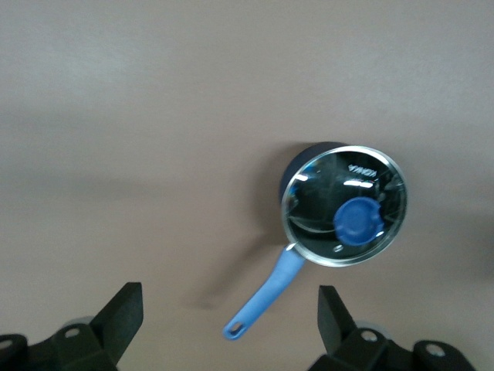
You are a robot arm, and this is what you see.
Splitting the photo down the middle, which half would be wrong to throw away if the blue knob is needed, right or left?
right
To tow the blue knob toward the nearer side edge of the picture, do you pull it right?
yes
